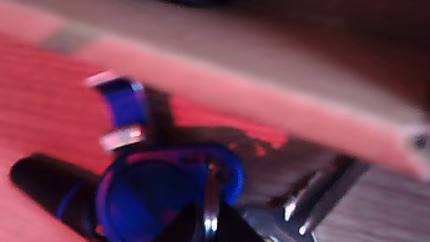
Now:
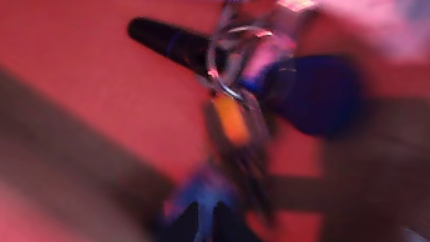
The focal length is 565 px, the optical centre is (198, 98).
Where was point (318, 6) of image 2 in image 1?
out of view
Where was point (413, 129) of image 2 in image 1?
out of view
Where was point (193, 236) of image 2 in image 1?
on the gripper
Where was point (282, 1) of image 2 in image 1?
out of view
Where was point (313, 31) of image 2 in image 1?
out of view
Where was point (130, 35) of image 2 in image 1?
out of view
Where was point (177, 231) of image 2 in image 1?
on the gripper
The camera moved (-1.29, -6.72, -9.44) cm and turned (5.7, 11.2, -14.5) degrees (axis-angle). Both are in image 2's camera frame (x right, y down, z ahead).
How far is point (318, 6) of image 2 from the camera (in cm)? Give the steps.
In image 1: out of view, so can't triangulate
Depth ≈ 22.0 cm
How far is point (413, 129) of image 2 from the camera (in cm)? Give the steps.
In image 1: out of view, so can't triangulate
Depth ≈ 21.8 cm
